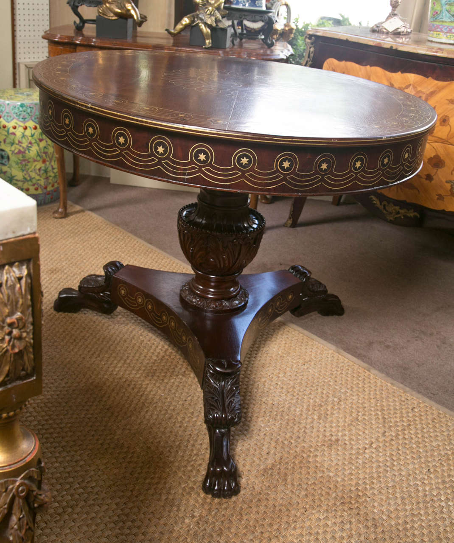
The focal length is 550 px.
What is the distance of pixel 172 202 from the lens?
2738mm

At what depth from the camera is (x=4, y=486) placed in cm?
66

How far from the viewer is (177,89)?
1.25 meters

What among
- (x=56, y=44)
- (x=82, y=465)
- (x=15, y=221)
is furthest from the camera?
(x=56, y=44)

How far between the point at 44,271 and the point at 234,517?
1198 mm

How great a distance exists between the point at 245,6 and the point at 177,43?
348 millimetres

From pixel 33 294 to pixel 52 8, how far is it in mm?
2835

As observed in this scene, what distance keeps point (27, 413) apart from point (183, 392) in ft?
1.29

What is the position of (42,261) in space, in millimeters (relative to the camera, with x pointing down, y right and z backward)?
(-36, -690, -2035)

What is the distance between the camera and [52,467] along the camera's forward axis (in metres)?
1.18

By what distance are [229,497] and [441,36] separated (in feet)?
6.35

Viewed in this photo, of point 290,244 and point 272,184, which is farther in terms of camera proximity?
point 290,244

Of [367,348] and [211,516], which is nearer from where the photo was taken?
[211,516]

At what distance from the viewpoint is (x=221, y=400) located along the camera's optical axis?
1.25 metres

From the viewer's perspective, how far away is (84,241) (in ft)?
7.32

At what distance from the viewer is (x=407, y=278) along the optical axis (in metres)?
2.25

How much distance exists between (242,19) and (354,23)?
0.82 metres

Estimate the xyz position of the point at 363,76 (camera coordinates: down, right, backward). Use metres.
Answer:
(-0.78, 0.55, -2.18)

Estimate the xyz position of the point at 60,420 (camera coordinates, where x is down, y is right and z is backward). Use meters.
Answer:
(0.36, -0.40, -1.32)

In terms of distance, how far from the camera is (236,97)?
123 cm

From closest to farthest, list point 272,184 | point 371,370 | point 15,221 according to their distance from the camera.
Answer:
point 15,221 → point 272,184 → point 371,370

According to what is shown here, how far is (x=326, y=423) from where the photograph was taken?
1.40 metres

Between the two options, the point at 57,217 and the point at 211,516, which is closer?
the point at 211,516
